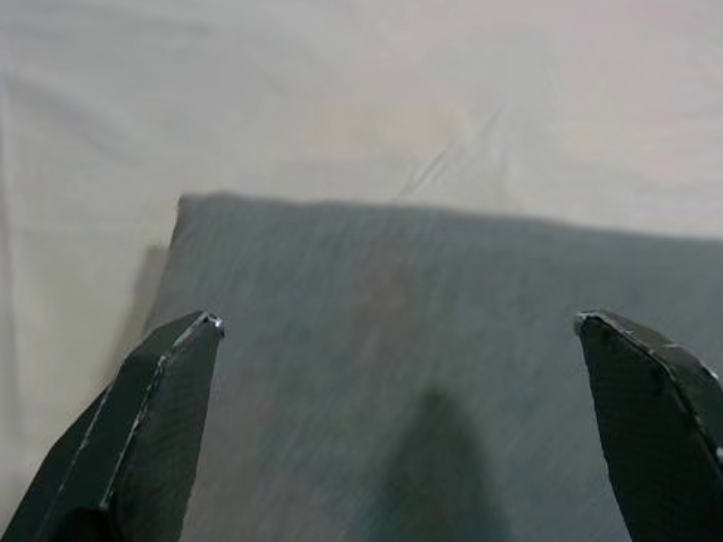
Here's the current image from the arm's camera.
Along the viewing direction, how far away is the pillow near [468, 401] in centimetres? Leave out the unit.
13.4
Give me the depth of the point at [325, 345]. Give it in centimetres. Leave out the unit.
14.4
The point at [162, 25] nearer to the lens than the point at [272, 377]? Reply YES or NO.
NO
